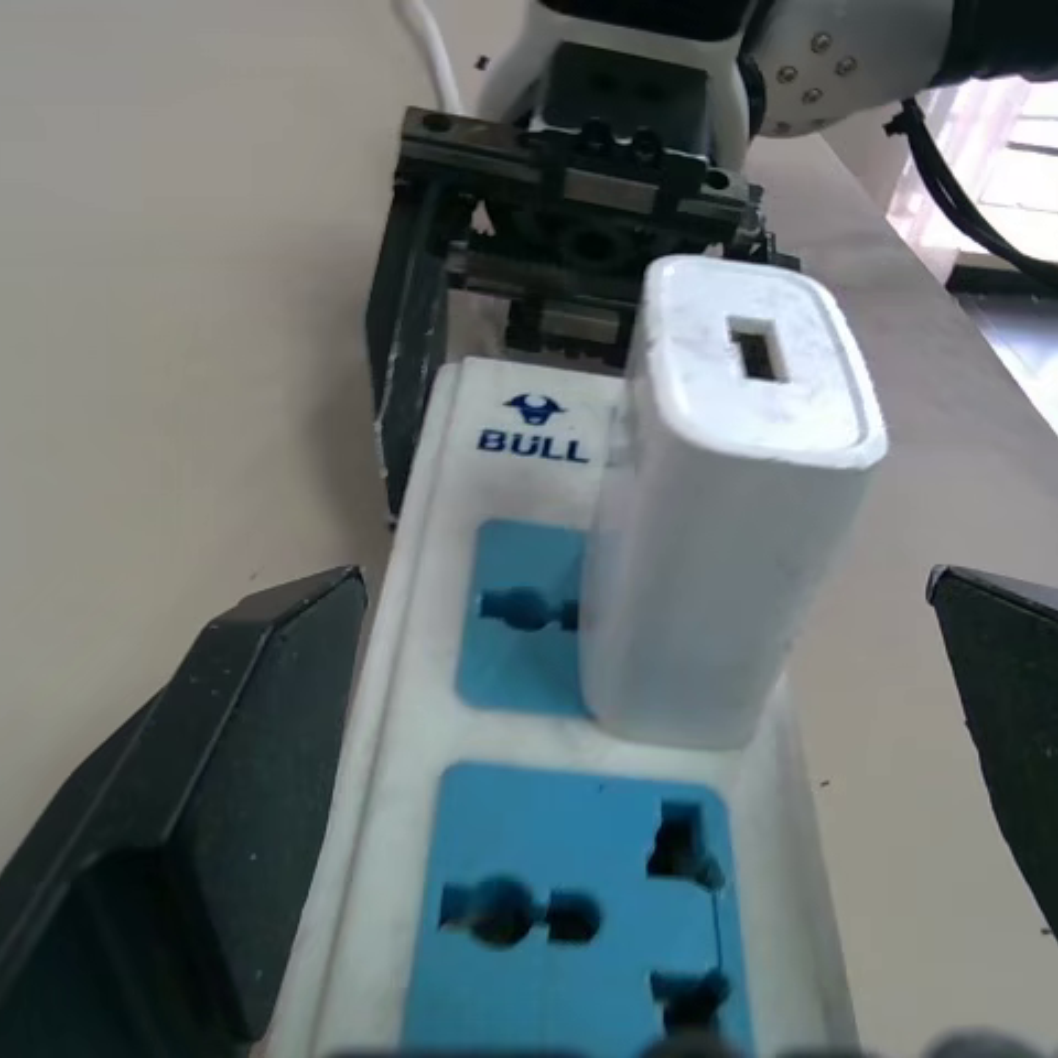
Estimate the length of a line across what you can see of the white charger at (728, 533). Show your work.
True size ≈ 6.0 cm
Endpoints: (682, 747), (786, 269)
Size in pixels = √((786 − 682)² + (747 − 269)²) = 489 px
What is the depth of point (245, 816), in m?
0.067
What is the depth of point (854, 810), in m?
0.147
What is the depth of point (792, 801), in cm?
10.5
